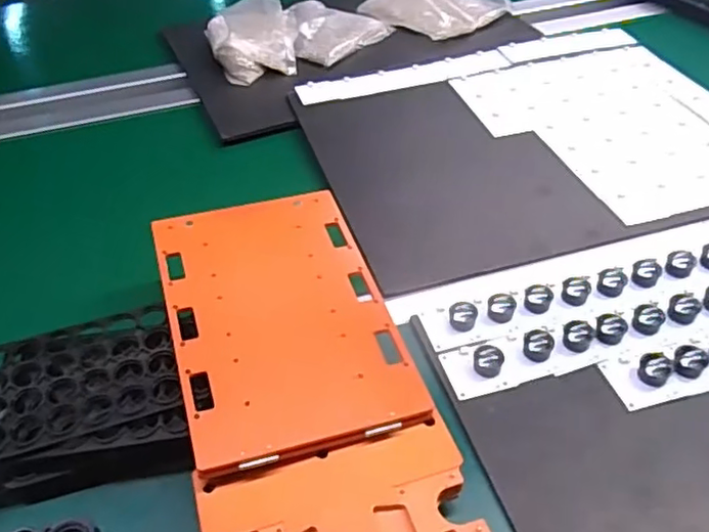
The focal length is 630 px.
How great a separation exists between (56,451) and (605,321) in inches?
16.30

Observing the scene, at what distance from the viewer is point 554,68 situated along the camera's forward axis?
0.810 m

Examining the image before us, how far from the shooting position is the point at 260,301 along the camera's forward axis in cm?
48.3

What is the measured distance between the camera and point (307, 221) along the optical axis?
1.772ft

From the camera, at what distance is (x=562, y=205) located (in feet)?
2.125

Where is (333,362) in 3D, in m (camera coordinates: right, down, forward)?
(-0.016, 0.068, 0.448)

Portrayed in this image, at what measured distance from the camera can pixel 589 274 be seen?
0.561m

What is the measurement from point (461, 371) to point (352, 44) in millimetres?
541

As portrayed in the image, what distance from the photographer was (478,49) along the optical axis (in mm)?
858

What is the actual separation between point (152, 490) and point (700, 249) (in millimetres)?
493

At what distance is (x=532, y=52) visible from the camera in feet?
2.790

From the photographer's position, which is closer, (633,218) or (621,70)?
(633,218)

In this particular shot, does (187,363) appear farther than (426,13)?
No

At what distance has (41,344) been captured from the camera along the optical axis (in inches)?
18.17

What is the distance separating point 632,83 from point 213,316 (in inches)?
23.90

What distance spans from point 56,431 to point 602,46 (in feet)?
2.591

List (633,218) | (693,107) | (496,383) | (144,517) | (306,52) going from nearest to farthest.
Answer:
(144,517) < (496,383) < (633,218) < (693,107) < (306,52)

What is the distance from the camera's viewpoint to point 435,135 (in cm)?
73.2

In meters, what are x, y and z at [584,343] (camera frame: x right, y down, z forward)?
(0.179, 0.060, 0.510)

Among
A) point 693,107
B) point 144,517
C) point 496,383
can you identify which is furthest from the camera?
point 693,107

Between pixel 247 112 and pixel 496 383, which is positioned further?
pixel 247 112

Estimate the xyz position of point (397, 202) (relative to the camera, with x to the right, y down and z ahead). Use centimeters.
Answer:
(4.4, -6.7, 66.5)

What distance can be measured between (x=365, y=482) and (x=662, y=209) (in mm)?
414
